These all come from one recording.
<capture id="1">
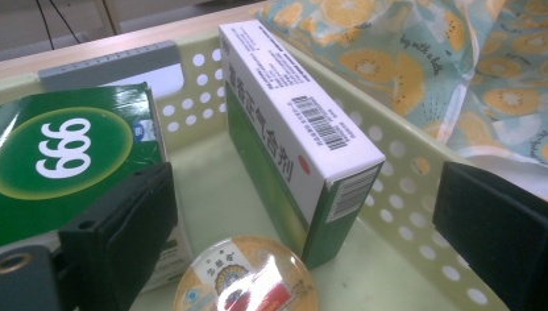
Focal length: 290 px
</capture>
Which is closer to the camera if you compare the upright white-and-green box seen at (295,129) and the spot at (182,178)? the upright white-and-green box seen at (295,129)
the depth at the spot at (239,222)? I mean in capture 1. around 19.5 centimeters
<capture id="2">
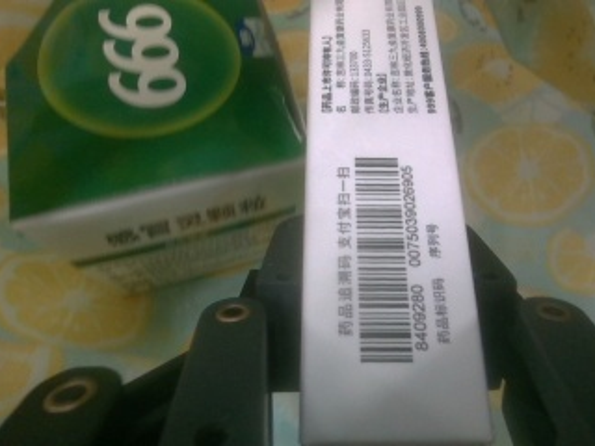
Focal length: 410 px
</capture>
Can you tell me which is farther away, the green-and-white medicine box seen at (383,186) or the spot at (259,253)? the spot at (259,253)
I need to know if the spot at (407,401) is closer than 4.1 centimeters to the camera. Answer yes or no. no
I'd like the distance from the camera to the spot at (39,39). around 11.5 centimeters
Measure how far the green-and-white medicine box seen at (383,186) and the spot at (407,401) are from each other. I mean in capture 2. around 3.4 centimeters
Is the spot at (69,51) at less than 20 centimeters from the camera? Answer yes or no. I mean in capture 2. yes
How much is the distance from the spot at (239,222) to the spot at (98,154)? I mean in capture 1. around 10.0 centimeters
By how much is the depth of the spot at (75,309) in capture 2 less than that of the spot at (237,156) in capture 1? 7.4 centimeters
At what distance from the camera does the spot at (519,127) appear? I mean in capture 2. around 20.6 centimeters
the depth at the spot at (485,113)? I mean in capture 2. around 20.9 centimeters
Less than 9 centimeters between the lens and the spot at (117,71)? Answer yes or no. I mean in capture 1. no
